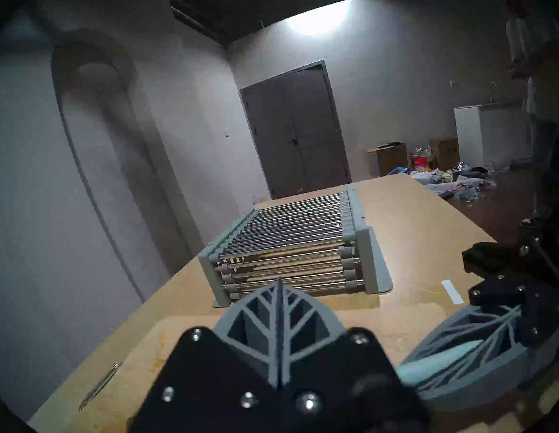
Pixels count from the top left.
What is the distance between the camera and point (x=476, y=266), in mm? Point (x=476, y=266) sits about 145 mm away.
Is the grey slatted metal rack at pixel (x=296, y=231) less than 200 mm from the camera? No.
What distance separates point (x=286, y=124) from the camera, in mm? Somewhere near 4150 mm.
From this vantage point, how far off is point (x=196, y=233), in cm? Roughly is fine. Close to 209 cm.
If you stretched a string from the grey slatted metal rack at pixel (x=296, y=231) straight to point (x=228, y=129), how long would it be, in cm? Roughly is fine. I'd say 360 cm.
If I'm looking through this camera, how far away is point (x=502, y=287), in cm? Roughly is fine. Depth: 10 cm.
